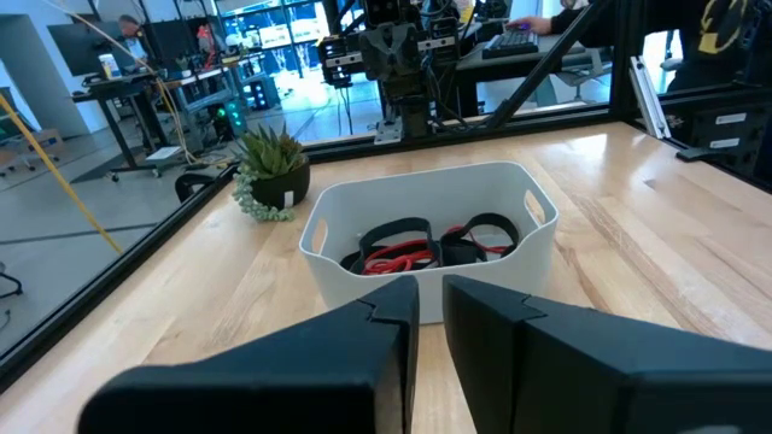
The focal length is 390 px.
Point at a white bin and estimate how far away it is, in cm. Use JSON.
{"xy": [443, 194], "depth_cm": 39.9}
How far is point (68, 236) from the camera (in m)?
2.891
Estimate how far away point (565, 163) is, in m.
0.557
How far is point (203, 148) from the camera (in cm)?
402.6
